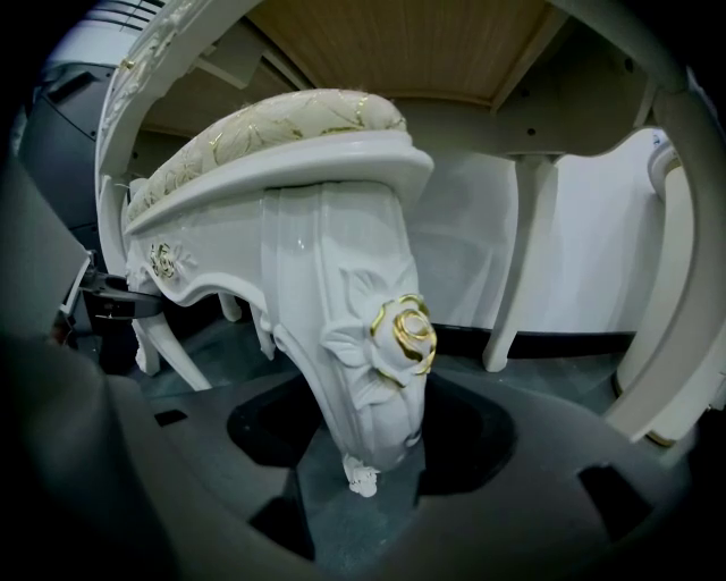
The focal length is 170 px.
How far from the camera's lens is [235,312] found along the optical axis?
0.582m

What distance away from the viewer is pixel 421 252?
0.420 m

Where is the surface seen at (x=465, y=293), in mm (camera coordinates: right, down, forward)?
(271, 18, 427)

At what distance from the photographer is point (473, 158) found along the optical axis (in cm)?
28.3

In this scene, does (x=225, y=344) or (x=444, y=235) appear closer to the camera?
(x=444, y=235)

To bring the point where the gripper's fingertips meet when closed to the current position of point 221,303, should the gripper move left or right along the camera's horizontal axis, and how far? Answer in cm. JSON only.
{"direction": "left", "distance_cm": 54.2}

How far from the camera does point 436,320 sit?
47.2 centimetres

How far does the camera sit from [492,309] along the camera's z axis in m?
0.419

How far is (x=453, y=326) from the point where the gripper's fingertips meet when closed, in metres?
0.439

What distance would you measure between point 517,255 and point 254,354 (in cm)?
74.7

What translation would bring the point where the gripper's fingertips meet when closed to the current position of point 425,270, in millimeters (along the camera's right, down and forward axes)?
(165, -95, 327)

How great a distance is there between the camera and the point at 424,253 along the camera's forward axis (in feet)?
1.374

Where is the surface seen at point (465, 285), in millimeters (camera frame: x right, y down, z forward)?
(267, -4, 420)

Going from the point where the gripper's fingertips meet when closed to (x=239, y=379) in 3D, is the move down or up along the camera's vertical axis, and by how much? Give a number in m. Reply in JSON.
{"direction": "down", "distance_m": 0.183}

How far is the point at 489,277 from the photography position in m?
0.397

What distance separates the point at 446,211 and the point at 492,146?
178mm

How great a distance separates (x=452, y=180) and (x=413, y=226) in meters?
0.141

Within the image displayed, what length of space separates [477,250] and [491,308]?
174 millimetres

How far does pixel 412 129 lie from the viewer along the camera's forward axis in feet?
0.910

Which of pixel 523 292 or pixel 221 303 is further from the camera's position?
pixel 221 303

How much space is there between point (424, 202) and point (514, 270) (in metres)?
0.259

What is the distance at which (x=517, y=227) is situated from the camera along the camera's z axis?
0.297m

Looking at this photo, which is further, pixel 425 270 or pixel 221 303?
pixel 221 303

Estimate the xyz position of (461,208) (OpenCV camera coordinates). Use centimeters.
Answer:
(22.7, -18.7, 35.7)

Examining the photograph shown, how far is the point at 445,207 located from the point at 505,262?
216 millimetres
